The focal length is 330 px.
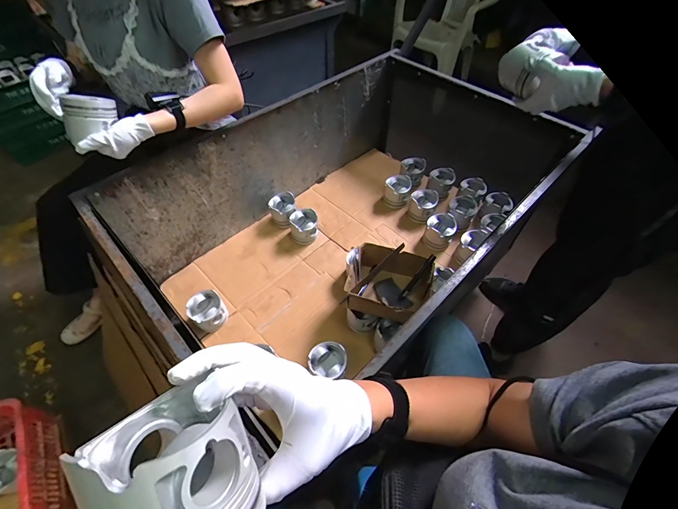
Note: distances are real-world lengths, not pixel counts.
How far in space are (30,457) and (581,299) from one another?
1403 mm

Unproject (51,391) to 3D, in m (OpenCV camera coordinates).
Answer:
(-0.968, 0.462, 1.101)

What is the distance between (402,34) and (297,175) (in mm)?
1201

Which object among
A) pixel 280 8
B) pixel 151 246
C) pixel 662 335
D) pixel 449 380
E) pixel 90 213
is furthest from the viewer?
pixel 280 8

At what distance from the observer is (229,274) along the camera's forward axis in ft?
3.369

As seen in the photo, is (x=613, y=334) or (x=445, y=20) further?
(x=445, y=20)

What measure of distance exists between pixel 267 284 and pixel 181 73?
0.605m

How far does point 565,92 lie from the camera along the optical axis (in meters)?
0.624

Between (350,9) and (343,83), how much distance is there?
1.821m

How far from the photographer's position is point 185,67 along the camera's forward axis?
2.701 feet

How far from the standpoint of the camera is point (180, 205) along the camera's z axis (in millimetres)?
912

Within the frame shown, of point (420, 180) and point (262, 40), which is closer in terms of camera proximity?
point (420, 180)

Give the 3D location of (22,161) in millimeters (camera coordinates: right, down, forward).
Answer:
(-1789, -529, 1852)

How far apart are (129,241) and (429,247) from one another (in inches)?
34.22

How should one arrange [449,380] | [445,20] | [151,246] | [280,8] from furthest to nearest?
1. [445,20]
2. [280,8]
3. [151,246]
4. [449,380]

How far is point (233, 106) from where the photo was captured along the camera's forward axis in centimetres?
82.4

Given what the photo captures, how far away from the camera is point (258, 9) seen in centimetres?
128.3

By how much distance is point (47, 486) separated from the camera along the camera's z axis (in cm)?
77.8

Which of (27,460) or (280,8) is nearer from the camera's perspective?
(27,460)

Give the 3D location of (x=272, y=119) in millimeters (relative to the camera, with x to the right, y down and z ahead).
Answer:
(-193, -391, 947)

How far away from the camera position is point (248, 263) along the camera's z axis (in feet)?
3.462

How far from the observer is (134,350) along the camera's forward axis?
88.0 cm

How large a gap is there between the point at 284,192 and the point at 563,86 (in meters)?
0.794
